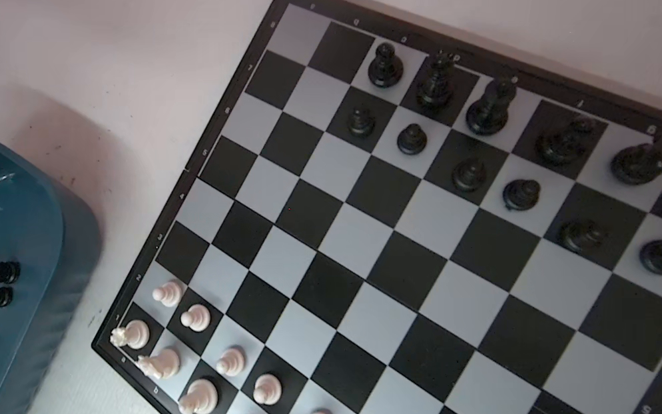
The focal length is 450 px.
Q1. How far off is the point at (23, 133) from the point at (7, 117) (centimetres)?
A1. 2.9

Q2. What depth would a depth sensor at the camera report for the point at (196, 29) (centimetres)?
A2. 34.0

Q3. Checking: how far is the point at (412, 341) from my camera right now (centimetres)?
A3. 27.4

Q4. Now find how far the point at (572, 177) is from the point at (206, 404). Give it in centimetres.
A4. 23.5

